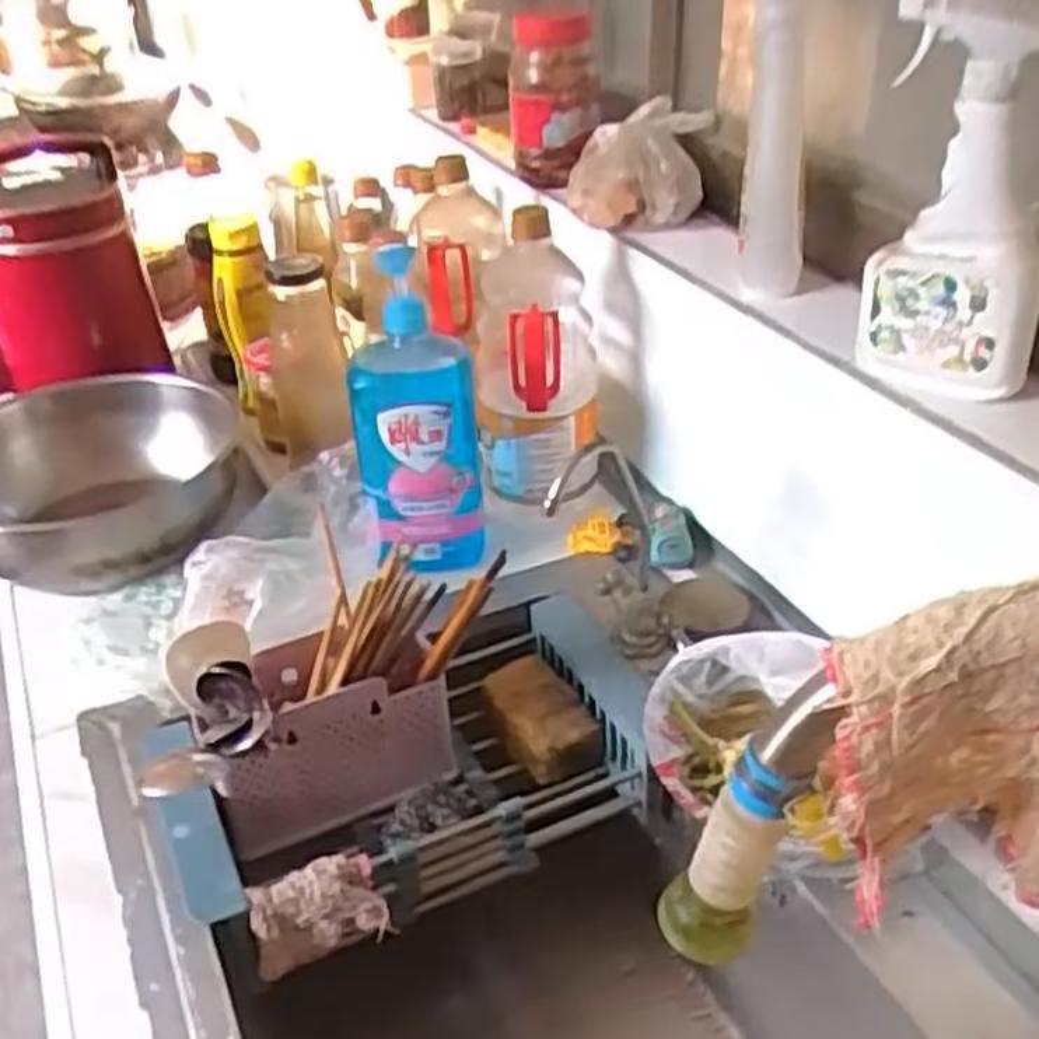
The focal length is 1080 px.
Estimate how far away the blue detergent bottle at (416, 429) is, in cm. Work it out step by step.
Endpoints: (397, 244), (427, 573)
Actual size ≈ 28.7 cm
Apparent size = √((427 − 397)² + (573 − 244)²) = 330 px
Distance from the camera = focal length × actual size ÷ apparent size = 1080 × 28.7 ÷ 330 = 93.9 cm
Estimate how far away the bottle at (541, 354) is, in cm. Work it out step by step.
Endpoints: (535, 204), (534, 506)
Actual size ≈ 28.4 cm
Apparent size = √((535 − 534)² + (506 − 204)²) = 302 px
Distance from the camera = focal length × actual size ÷ apparent size = 1080 × 28.4 ÷ 302 = 101.6 cm
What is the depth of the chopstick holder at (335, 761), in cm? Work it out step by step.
Endpoints: (227, 760), (454, 758)
Actual size ≈ 18.0 cm
Apparent size = √((454 − 227)² + (760 − 758)²) = 227 px
Distance from the camera = focal length × actual size ÷ apparent size = 1080 × 18.0 ÷ 227 = 85.6 cm
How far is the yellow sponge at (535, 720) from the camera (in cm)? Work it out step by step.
Endpoints: (511, 662), (572, 777)
Actual size ≈ 11.0 cm
Apparent size = √((572 − 511)² + (777 − 662)²) = 130 px
Distance from the camera = focal length × actual size ÷ apparent size = 1080 × 11.0 ÷ 130 = 91.4 cm
